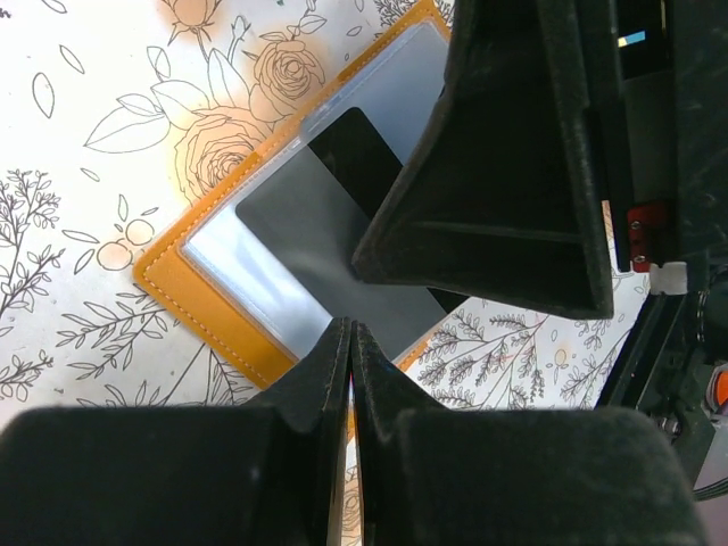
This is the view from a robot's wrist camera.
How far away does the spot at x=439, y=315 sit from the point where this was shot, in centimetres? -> It's about 17.8 centimetres away.
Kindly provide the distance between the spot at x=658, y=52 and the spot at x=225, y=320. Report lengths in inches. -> My estimate is 5.4 inches.
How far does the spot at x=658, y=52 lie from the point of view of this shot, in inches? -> The camera is 3.5 inches from the spot at x=658, y=52.
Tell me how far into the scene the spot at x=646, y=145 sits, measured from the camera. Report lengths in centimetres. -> Depth: 8.8 centimetres.
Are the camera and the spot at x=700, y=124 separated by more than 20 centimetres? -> no
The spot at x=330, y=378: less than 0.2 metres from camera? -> yes
